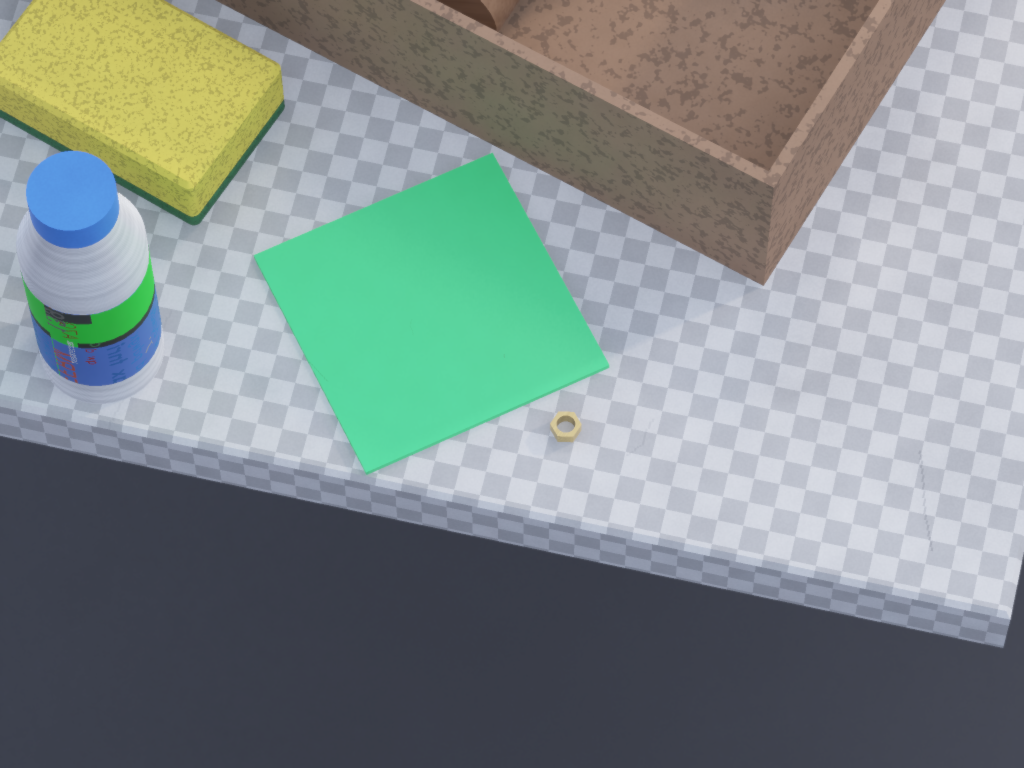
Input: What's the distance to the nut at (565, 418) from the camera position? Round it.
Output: 157 centimeters.
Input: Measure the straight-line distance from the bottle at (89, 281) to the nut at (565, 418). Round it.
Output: 18 centimeters.
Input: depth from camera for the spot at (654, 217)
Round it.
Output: 159 centimeters.
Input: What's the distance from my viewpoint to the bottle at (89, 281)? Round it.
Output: 149 centimeters.
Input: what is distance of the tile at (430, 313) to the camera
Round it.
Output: 158 centimeters.
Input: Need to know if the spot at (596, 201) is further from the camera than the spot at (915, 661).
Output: No.
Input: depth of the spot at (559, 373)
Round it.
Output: 157 centimeters.
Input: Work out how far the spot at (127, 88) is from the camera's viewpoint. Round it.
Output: 159 centimeters.
